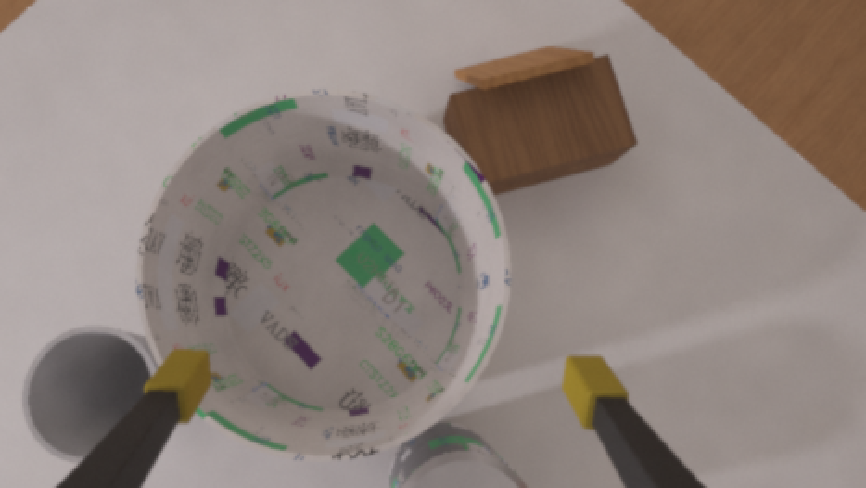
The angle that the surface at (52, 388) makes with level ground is 85 degrees.
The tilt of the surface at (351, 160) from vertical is 5 degrees.
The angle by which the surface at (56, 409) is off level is 85 degrees.
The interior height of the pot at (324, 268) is 124 mm.
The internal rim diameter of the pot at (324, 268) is 178 mm.
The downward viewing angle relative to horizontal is 79 degrees.
